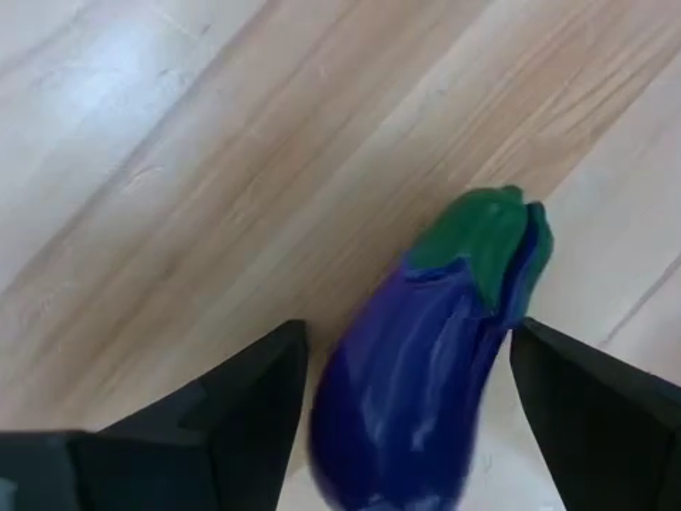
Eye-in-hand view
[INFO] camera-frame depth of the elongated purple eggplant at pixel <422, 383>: 0.09m
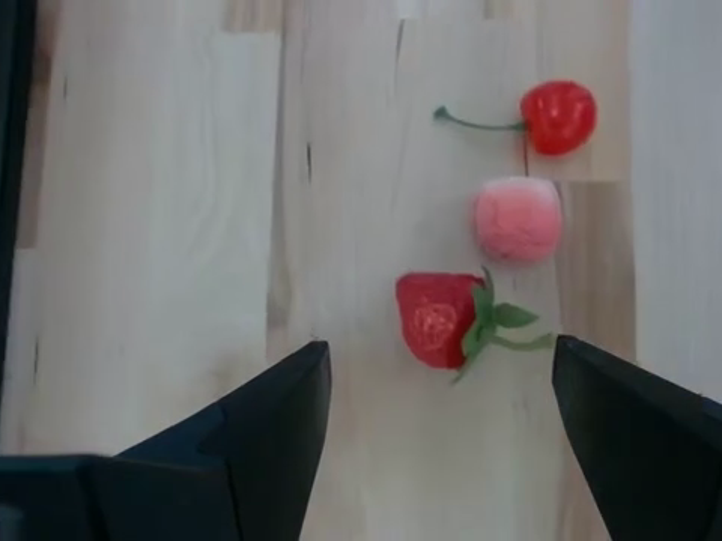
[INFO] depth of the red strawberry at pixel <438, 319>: 0.14m
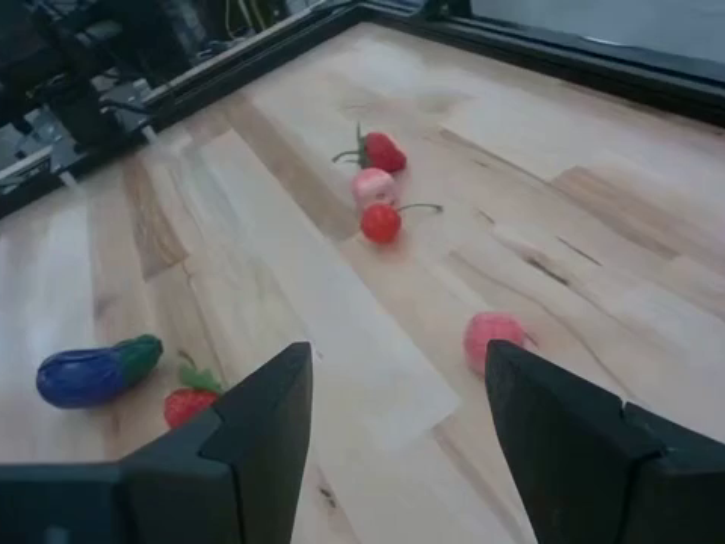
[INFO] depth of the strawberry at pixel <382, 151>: 0.36m
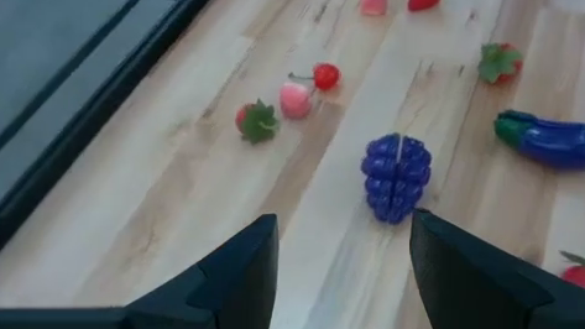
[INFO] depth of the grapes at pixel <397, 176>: 0.27m
